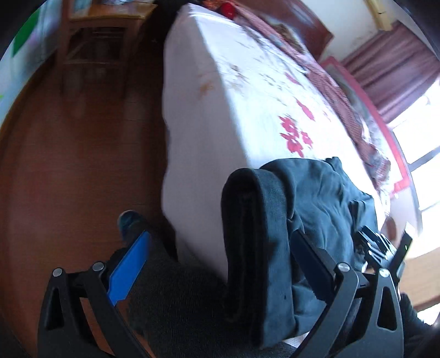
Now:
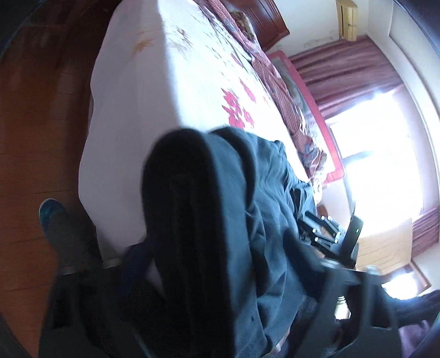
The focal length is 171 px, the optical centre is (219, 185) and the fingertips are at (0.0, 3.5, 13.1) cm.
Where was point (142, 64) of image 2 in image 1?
[209, 107]
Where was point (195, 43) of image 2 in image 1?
[249, 75]
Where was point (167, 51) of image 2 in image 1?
[227, 93]
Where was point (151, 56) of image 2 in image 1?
[214, 100]
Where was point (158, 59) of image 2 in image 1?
[221, 103]
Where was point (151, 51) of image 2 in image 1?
[214, 94]
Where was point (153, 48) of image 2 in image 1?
[214, 91]
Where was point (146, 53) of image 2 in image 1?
[210, 96]
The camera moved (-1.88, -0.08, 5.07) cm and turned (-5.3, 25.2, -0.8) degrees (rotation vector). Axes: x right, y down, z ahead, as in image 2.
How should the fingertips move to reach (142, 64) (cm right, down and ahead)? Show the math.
Match in image 1: (209, 107)
Lens distortion: too large to triangulate
Estimated depth ≈ 11.7 cm
Right of the camera ≈ -7.3 cm
Down from the camera ≈ -11.4 cm
Offset = (right, down, depth) - fingertips = (-7.3, -11.4, 11.7) - (0.0, 3.5, 13.1) = (-7.3, -14.9, -1.4) cm
Is that point where the fingertips would close? no
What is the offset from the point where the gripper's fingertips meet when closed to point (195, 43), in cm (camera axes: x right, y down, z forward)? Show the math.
Match in image 1: (249, 75)
Lens distortion: too large to triangulate
Estimated depth ≈ 17.6 cm
Right of the camera ≈ -3.4 cm
Down from the camera ≈ -20.2 cm
Offset = (right, down, depth) - fingertips = (-3.4, -20.2, 17.6) - (0.0, 3.5, 13.1) = (-3.4, -23.7, 4.5) cm
Is that point where the fingertips would close? no
